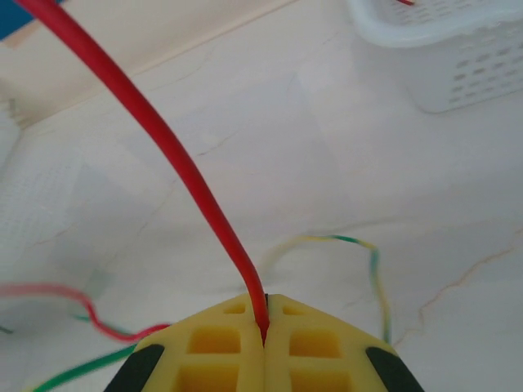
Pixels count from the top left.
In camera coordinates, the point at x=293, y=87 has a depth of 34.6 centimeters.
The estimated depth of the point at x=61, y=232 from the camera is 39.2 centimeters.
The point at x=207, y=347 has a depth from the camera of 7.3 centimeters.
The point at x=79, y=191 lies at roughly 42.2 centimeters from the camera.
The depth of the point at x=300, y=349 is 7.2 centimeters.
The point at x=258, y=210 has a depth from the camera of 28.1 centimeters.
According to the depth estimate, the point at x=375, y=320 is 19.9 centimeters from the camera.
